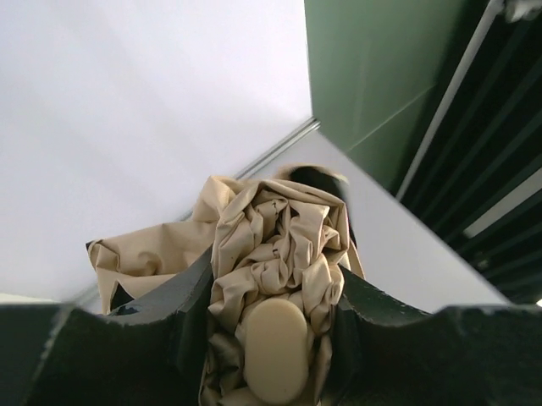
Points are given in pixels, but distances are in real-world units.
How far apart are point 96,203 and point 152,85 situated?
30.1 centimetres

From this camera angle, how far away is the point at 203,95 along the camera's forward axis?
0.710 metres

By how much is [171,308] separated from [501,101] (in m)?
2.145

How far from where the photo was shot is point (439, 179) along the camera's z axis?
8.566 ft

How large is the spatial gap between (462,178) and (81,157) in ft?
8.118

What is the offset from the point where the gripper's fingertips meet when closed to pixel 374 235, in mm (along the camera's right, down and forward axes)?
(278, 57, 754)

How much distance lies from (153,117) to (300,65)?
39.9 cm

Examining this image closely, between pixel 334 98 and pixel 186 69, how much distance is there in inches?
29.17

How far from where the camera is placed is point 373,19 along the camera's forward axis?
3.468ft

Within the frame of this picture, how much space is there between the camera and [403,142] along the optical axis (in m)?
2.110

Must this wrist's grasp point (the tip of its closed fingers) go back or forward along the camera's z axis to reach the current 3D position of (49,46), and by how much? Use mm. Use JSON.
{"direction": "forward", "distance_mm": 315}

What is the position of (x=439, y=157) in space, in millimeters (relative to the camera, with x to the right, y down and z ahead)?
(1227, -374, 2431)

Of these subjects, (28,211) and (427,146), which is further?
(427,146)

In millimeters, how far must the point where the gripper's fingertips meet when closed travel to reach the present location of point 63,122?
561

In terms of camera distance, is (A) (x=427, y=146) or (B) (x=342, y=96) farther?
(A) (x=427, y=146)

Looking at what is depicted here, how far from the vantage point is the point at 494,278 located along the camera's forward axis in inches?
116.49

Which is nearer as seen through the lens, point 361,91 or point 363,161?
point 361,91

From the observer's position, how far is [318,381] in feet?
0.287

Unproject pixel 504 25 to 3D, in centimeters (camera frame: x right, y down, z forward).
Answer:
(103.1, -81.6, 146.8)

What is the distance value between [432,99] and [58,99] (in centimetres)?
190.2

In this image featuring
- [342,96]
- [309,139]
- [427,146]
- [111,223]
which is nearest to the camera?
[111,223]

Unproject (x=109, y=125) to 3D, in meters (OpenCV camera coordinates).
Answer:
(-0.306, -0.155, 0.617)

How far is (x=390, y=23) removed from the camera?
3.708 ft

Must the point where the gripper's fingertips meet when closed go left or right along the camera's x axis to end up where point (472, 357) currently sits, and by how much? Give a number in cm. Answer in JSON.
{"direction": "right", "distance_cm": 2.6}

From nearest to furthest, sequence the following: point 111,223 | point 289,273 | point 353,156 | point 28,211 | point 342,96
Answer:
point 289,273 → point 28,211 → point 111,223 → point 342,96 → point 353,156

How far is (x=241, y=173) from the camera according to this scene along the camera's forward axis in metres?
1.020

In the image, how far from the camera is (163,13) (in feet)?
1.740
